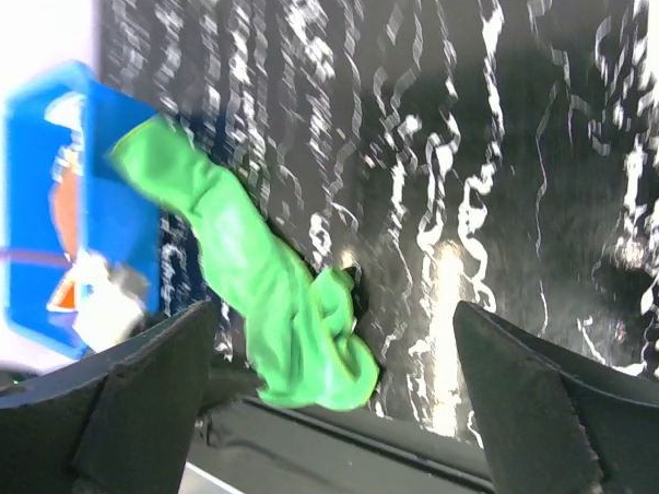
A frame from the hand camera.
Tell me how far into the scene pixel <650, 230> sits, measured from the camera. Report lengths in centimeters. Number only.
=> 29
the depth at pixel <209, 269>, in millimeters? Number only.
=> 513
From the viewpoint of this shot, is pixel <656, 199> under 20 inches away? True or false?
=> True.
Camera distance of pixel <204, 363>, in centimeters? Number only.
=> 13
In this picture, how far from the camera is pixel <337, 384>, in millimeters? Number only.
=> 409
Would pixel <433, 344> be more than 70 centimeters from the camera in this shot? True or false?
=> False.
